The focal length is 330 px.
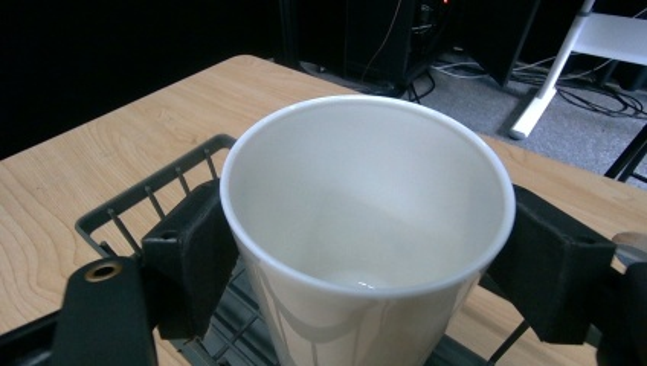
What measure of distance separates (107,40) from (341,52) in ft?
2.908

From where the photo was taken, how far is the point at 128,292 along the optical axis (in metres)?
0.057

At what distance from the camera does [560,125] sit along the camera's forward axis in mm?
1454

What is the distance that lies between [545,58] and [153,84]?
1941mm

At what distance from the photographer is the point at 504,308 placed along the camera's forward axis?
226 millimetres

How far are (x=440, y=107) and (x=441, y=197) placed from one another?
5.359ft

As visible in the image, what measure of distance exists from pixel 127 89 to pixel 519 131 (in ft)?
4.813

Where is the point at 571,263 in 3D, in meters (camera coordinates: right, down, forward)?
(0.049, 0.016, 0.065)

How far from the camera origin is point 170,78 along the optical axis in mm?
1050

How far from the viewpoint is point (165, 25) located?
38.29 inches

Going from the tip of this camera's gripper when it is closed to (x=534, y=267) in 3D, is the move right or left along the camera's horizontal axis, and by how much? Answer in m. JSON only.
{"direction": "right", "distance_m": 0.039}

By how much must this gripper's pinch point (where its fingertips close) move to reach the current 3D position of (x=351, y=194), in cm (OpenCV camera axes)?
(0.2, -0.2, 1.4)

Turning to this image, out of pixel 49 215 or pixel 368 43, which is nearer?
pixel 49 215

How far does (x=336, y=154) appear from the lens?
0.114 m

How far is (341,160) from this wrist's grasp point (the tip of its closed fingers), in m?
0.015

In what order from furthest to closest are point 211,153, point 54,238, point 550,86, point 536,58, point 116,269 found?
point 536,58
point 550,86
point 54,238
point 211,153
point 116,269

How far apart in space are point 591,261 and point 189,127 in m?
0.399

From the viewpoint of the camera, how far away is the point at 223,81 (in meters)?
0.478

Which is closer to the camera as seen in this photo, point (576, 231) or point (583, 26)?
point (576, 231)

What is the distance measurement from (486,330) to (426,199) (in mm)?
159

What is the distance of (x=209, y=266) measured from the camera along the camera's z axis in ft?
0.251

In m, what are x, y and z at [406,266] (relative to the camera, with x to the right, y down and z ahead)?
(0.033, 0.033, 0.131)

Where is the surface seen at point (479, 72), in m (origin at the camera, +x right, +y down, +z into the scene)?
(0.881, -0.619, 1.853)

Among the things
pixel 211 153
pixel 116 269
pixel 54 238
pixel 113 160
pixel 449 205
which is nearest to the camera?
pixel 116 269

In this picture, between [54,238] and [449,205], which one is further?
[54,238]

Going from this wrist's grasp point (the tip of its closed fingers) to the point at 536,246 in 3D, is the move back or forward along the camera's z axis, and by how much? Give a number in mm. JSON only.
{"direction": "back", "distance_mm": 39}

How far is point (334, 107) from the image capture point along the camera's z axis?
0.328 ft
